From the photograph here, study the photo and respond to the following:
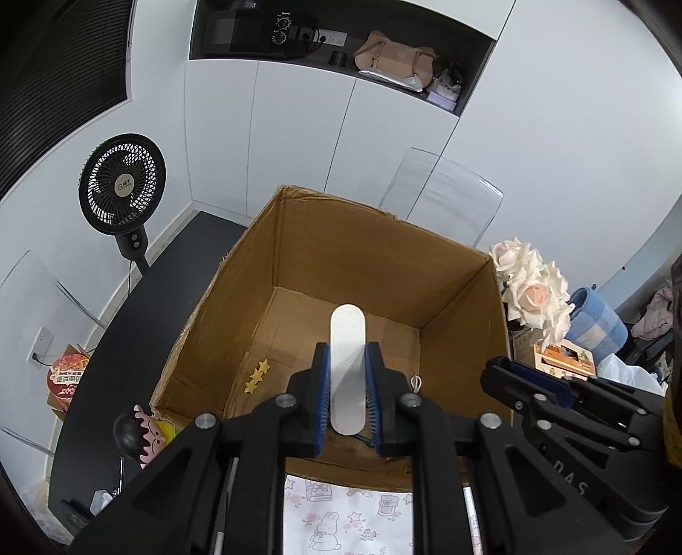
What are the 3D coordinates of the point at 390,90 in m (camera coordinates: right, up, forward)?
(0.146, 0.697, 0.754)

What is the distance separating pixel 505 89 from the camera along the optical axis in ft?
2.036

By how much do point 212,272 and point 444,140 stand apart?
3.014 feet

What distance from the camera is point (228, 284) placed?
22.0 cm

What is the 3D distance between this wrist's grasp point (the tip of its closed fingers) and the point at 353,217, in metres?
0.191

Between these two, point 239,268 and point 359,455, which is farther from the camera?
point 359,455

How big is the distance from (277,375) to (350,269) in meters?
0.179

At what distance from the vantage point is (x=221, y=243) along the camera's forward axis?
457 millimetres

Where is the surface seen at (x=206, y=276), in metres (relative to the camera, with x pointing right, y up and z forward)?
(-0.251, 0.012, 0.407)

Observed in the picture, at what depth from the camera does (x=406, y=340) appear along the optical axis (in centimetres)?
42.4

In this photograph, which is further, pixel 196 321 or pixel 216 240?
pixel 216 240

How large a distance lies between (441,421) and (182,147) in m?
1.513

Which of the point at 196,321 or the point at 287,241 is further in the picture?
the point at 287,241

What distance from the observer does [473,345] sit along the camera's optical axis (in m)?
0.281

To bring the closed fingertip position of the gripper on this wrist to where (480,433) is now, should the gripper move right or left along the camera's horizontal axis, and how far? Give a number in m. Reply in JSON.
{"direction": "right", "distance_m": 0.039}

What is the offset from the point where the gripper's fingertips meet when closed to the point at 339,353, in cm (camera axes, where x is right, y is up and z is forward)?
(-0.5, 0.2, -1.0)

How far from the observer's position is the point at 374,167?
1016 millimetres

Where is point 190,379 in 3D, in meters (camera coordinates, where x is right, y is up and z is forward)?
(-0.131, -0.079, 0.175)

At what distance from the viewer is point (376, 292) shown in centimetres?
38.5

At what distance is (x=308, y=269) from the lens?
372mm

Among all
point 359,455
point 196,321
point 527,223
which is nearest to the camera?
point 196,321

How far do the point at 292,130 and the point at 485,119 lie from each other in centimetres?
77.4

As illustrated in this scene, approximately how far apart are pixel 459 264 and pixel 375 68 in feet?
3.622

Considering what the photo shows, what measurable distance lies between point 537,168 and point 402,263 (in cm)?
97.9

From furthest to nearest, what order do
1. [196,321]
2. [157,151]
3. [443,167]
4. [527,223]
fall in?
[527,223]
[443,167]
[157,151]
[196,321]

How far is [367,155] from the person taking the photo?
3.211ft

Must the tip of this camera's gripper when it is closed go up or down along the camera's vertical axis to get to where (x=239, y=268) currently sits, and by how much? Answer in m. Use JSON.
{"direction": "up", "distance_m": 0.049}
